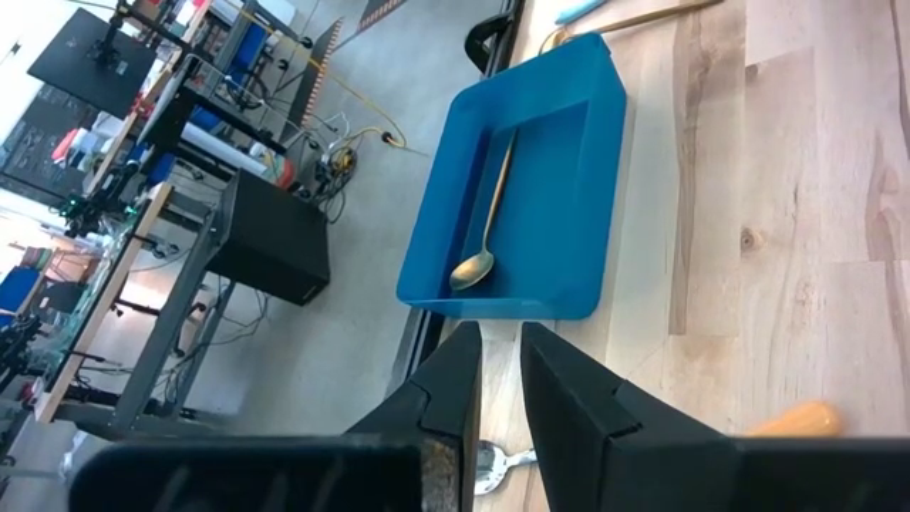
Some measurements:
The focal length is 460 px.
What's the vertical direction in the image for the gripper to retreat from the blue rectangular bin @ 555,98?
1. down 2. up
1
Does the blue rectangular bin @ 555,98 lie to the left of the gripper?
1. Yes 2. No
2
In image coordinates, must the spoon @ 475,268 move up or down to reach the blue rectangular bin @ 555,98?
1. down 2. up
2
